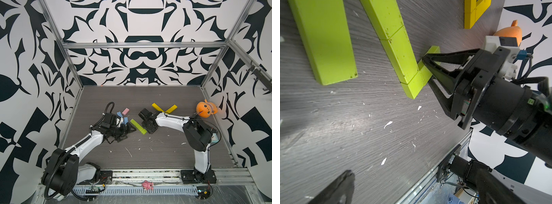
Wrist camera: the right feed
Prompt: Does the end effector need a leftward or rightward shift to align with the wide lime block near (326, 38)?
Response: left

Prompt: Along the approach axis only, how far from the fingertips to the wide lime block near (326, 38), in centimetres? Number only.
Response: 4.2

